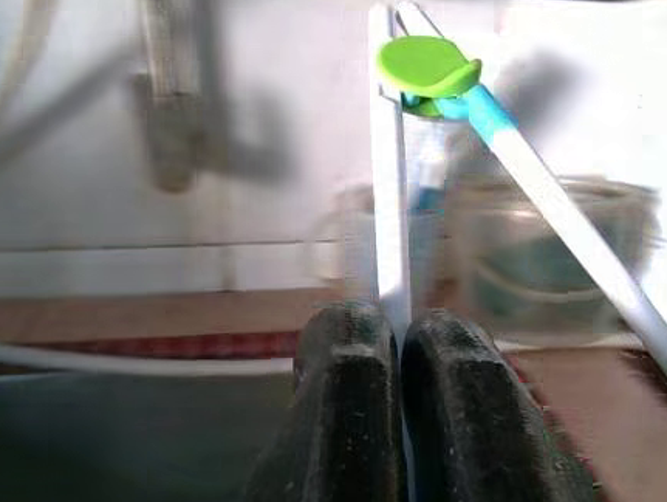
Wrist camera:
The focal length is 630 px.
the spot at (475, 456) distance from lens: 6.2 cm
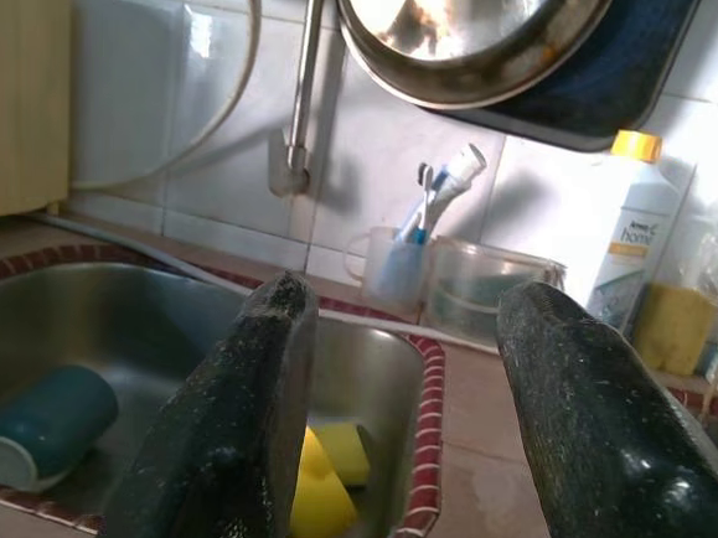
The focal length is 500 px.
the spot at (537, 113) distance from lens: 48.7 cm
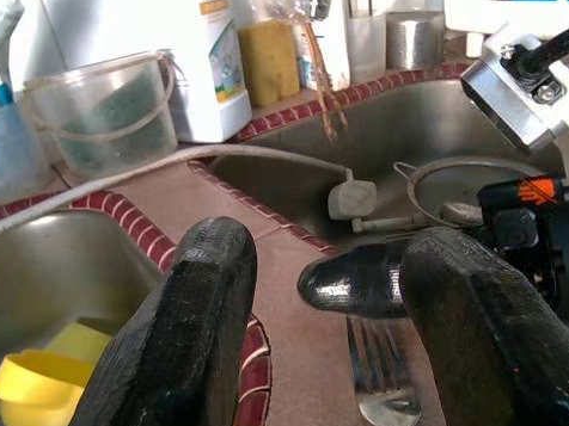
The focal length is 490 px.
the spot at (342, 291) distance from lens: 18.2 cm
